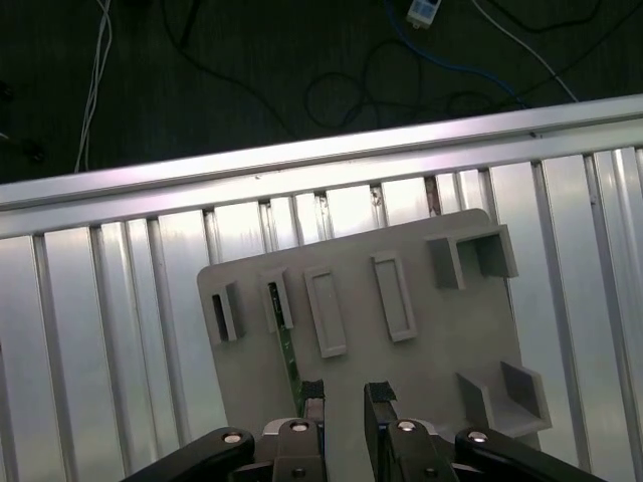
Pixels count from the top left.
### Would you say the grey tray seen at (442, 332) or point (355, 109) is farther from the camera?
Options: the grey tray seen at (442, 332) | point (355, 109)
point (355, 109)

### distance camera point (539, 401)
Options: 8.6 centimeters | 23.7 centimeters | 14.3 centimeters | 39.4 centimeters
23.7 centimeters

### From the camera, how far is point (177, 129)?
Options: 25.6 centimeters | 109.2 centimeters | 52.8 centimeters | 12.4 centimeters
109.2 centimeters

